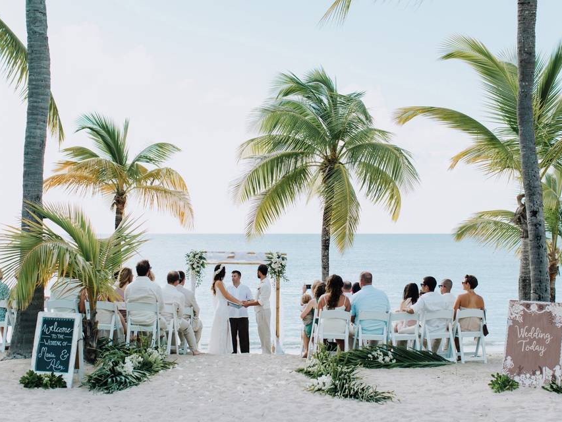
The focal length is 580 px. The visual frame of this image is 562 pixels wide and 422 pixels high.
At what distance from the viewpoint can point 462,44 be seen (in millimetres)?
10853

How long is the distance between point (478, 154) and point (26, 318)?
9190 millimetres

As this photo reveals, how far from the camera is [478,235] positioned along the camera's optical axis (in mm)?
14616

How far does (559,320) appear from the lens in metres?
7.15

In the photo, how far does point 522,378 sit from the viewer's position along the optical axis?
7.26 metres

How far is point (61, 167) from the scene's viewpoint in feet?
48.3

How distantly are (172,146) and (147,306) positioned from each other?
808 cm

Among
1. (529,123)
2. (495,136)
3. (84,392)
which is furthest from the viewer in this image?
(495,136)

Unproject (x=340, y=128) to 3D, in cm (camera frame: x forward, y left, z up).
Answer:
(1390, -144, 197)

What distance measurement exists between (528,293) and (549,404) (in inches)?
198

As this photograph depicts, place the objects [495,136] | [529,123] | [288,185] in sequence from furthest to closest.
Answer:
[288,185], [495,136], [529,123]

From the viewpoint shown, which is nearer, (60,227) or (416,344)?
(60,227)

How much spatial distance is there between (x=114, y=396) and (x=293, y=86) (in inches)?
390

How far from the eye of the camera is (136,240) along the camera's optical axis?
8.23 m

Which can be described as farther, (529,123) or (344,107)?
(344,107)

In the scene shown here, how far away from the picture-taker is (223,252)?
1282 centimetres

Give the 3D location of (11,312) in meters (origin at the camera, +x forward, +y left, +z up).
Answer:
(10.12, 4.70, -1.76)

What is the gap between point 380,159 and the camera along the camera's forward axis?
44.5 feet

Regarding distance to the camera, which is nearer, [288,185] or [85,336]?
[85,336]

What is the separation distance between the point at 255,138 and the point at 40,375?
854 centimetres

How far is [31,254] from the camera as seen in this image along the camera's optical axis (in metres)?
7.15

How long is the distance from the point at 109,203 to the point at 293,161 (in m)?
5.71

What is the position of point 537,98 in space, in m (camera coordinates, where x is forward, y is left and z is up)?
(11.27, -5.01, 2.19)
